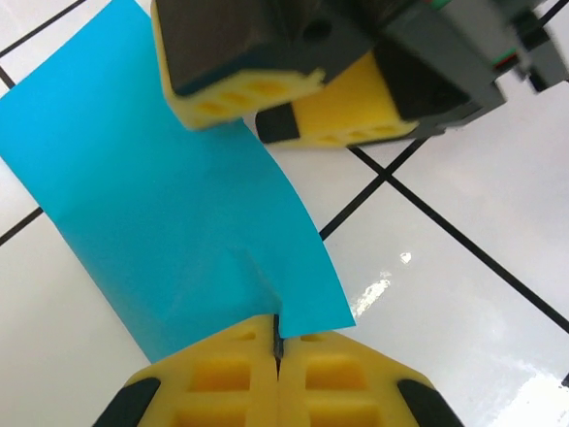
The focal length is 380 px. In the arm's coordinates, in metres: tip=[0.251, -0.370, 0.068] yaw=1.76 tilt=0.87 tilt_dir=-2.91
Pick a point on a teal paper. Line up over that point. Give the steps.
Teal paper: pixel (185, 223)
Spot straight below the gripper: (285, 345)
Gap right in the picture ≈ -0.039 m
Gap up in the picture ≈ 0.045 m
Picture right, in the arm's axes = (cos(yaw), sin(yaw)) = (cos(1.76), sin(1.76)) = (-0.188, 0.982)
Picture up, in the arm's axes = (-sin(yaw), cos(yaw)) = (-0.982, -0.188)
Move = gap right * picture right + gap up * picture up = -0.039 * (-0.188, 0.982) + 0.045 * (-0.982, -0.188) = (-0.037, -0.047) m
Target = tip + move = (0.251, -0.370) + (-0.037, -0.047) = (0.214, -0.417) m
Distance to move = sqrt((-0.037)^2 + (-0.047)^2) = 0.060 m
Already lined up (within 0.02 m)? 0.060 >= 0.02, so no
